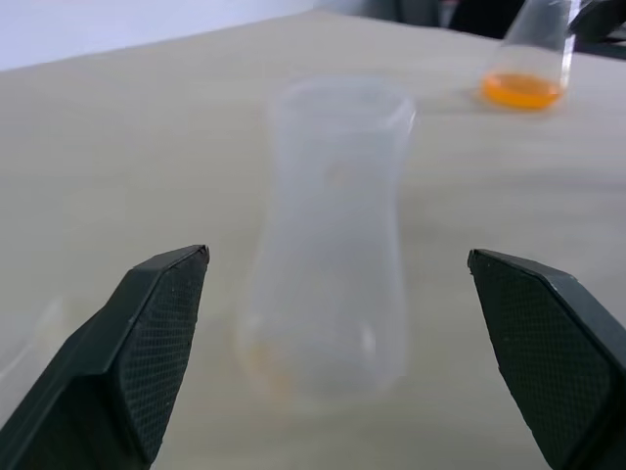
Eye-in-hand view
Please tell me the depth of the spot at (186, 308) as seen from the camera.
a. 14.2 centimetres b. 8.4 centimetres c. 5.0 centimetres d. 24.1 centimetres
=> b
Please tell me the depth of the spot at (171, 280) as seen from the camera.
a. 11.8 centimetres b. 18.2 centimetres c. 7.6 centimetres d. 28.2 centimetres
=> c
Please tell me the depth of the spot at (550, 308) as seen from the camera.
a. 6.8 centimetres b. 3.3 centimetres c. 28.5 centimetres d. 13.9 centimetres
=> a
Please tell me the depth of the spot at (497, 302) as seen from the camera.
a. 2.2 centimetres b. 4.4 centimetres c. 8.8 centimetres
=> c
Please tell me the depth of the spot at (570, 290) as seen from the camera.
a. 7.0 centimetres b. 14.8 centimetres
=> a
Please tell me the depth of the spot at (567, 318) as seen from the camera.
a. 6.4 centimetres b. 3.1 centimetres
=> a
